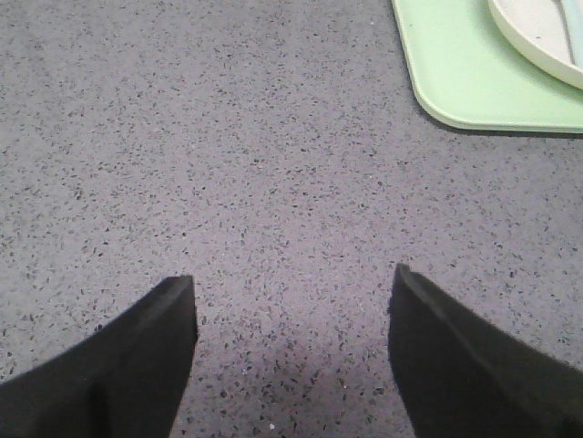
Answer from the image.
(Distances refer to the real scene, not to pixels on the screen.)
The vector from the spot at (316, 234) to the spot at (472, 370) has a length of 17.7 centimetres.
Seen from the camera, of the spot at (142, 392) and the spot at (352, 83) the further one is the spot at (352, 83).
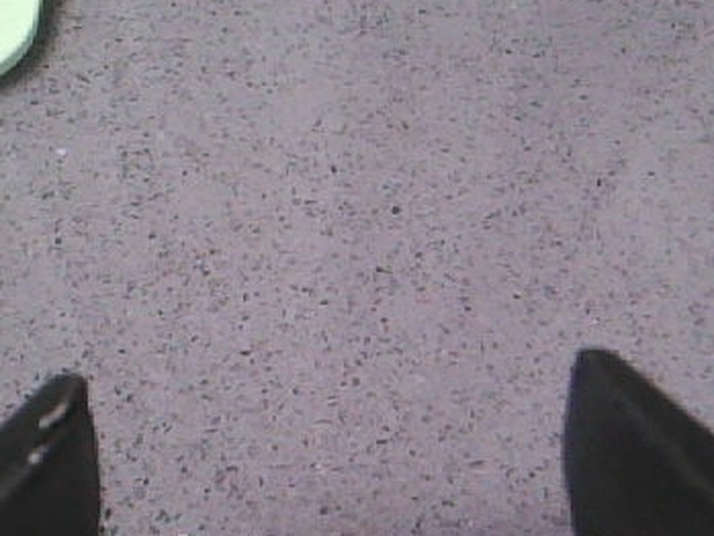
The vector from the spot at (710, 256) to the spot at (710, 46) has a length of 9.8 centimetres.
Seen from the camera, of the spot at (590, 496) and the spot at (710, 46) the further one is the spot at (710, 46).
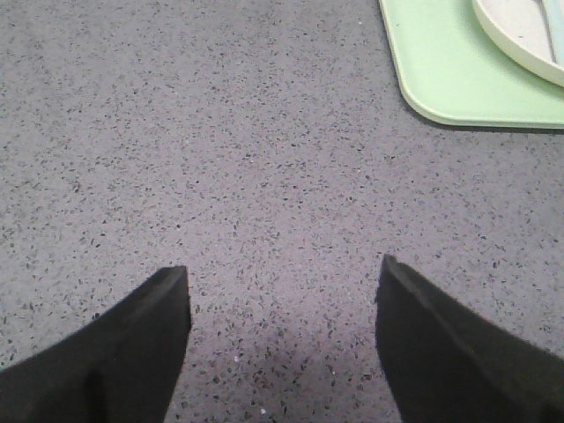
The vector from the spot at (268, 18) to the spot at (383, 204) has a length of 19.3 centimetres.
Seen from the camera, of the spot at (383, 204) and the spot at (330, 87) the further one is the spot at (330, 87).
